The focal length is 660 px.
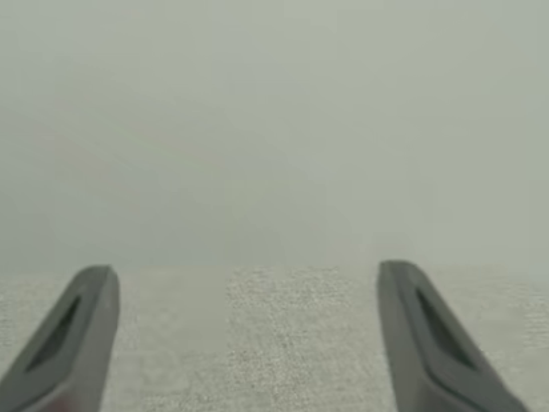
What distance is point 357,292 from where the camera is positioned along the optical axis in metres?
0.369

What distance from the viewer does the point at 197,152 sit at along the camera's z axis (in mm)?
609

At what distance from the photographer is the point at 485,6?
61.4cm

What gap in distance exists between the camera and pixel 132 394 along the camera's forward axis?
10.44 inches

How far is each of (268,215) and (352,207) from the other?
0.291 feet

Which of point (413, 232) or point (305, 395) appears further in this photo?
point (413, 232)

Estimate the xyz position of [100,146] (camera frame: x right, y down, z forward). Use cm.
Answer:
(-15.5, -5.3, 58.1)

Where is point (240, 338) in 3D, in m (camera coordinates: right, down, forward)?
(-0.016, 0.063, 0.312)

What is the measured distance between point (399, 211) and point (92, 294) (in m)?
0.625

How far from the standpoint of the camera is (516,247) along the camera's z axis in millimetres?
770

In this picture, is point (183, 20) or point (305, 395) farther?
point (183, 20)

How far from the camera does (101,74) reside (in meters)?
0.551

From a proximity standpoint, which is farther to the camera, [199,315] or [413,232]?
[413,232]

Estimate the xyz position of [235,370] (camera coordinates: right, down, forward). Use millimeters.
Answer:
(-17, 73, 289)

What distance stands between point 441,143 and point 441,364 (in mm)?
611

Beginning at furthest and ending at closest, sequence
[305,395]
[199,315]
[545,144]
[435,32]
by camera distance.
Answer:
[545,144]
[435,32]
[199,315]
[305,395]

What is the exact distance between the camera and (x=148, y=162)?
60.1 cm

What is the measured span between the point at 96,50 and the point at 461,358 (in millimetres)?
506

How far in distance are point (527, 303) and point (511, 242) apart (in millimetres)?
380

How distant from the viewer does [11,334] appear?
0.289 meters

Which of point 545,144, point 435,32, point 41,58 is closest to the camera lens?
point 41,58

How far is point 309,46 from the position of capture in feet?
1.929

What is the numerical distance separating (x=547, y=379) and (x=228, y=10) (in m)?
0.375
